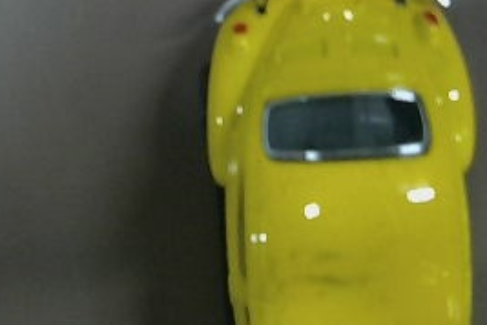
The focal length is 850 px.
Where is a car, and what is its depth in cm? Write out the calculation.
Location: (345, 254)
Edge pixels: (226, 245), (468, 238)
Size in the image = √((468 − 226)² + (245 − 238)²) = 242 px
True size ≈ 4.1 cm
Distance = focal length × true size / size in the image = 850 × 4.1 / 242 = 14.4 cm
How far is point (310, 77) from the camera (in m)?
0.144
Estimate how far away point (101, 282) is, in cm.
18.0
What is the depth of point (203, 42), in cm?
16.8
